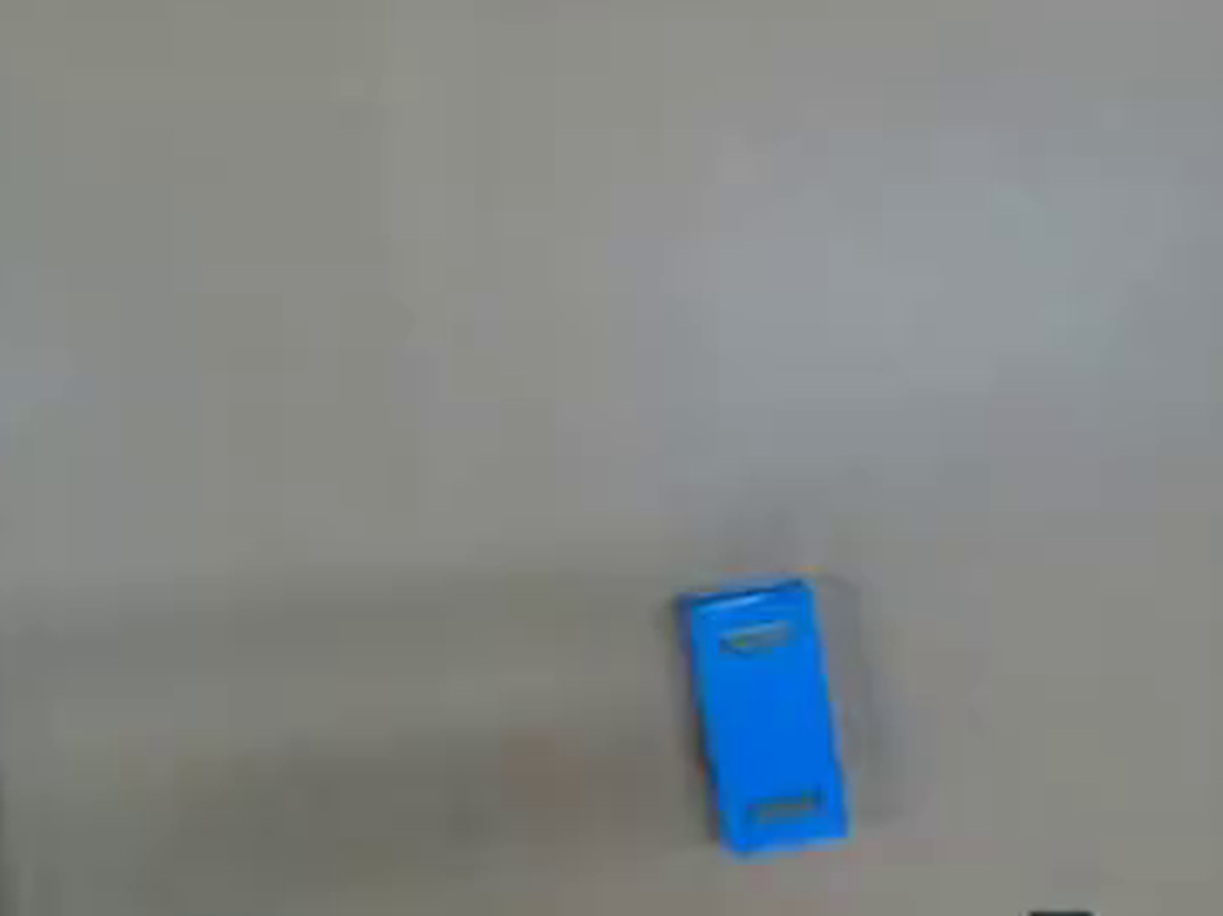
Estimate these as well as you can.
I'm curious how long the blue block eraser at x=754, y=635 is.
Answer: About 111 mm
